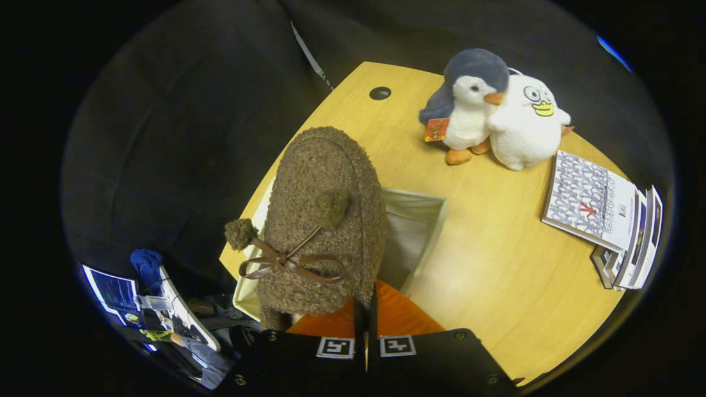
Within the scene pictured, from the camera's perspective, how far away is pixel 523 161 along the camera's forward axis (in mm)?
273

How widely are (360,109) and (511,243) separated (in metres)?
0.47

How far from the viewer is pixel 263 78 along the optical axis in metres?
0.60

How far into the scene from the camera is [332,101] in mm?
526

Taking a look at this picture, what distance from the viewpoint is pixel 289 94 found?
2.376 feet

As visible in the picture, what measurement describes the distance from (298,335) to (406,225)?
0.992 feet

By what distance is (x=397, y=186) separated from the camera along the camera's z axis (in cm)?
38.8

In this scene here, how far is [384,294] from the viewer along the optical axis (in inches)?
4.53

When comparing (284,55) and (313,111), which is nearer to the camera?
(284,55)

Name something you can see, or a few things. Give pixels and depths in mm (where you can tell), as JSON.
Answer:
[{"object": "fuzzy brown shoe", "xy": [325, 217]}, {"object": "open box", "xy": [421, 229], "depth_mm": 336}]

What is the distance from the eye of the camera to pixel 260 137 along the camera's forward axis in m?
0.76

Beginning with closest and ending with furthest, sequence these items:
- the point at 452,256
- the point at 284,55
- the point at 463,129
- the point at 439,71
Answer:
1. the point at 463,129
2. the point at 452,256
3. the point at 439,71
4. the point at 284,55

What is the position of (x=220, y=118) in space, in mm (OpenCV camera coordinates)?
(-471, -322, 584)

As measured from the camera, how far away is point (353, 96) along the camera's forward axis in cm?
50.6

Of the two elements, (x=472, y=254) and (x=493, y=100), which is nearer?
(x=493, y=100)

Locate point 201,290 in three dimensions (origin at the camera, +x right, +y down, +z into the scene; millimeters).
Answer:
(-906, 610, 873)

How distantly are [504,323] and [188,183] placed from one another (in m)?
1.02

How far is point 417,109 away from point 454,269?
393mm
